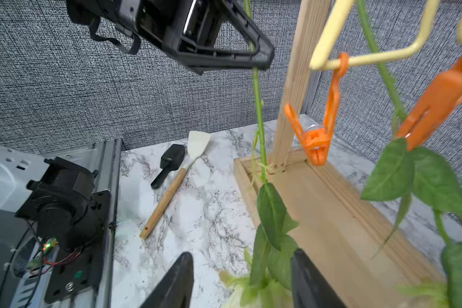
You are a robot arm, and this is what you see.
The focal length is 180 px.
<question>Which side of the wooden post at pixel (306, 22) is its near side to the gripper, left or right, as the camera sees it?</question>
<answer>left</answer>
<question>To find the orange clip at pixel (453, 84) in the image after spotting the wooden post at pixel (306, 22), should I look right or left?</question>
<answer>right</answer>
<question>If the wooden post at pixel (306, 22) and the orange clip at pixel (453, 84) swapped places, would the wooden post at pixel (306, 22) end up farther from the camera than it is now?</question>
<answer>no</answer>
